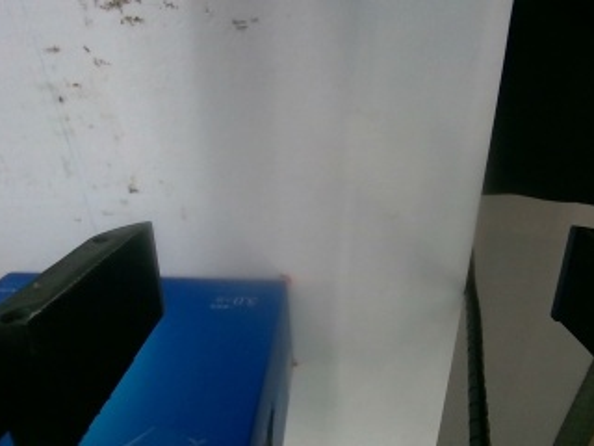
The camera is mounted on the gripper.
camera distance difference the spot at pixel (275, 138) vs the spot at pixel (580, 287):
7.6 in.
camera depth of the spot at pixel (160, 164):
11.6 in.
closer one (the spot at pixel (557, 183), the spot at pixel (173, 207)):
The spot at pixel (173, 207).
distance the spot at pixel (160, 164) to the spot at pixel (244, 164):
2.4 in.
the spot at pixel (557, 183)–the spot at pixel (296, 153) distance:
11.5 in.
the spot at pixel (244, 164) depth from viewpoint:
11.4 in.
